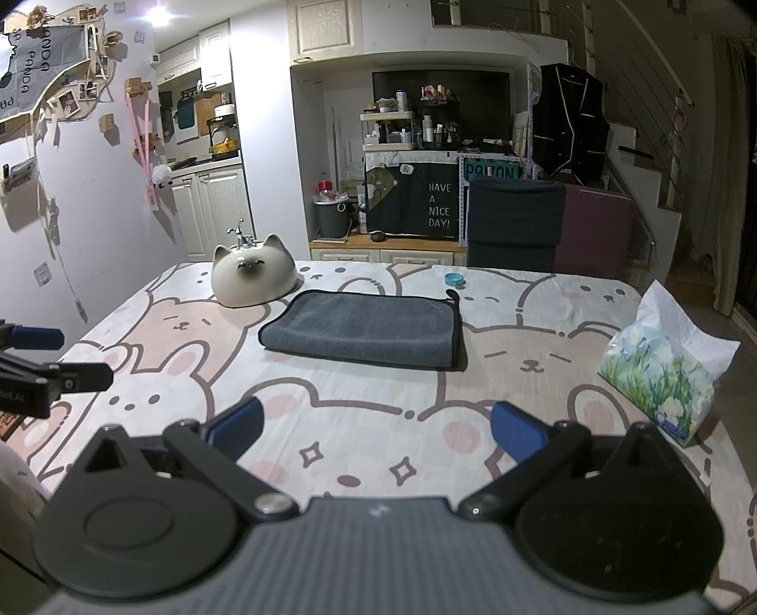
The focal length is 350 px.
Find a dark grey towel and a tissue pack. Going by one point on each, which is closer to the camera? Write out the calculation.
Dark grey towel: at (403, 331), depth: about 53.5 cm
Tissue pack: at (650, 368), depth: about 34.4 cm
Compare the depths: 34.4 < 53.5
Closer to the camera: tissue pack
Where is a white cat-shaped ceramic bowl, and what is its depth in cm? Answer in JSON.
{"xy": [259, 274], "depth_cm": 63.4}
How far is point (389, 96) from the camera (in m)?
2.106
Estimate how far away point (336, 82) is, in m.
2.139
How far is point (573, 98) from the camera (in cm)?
146.4
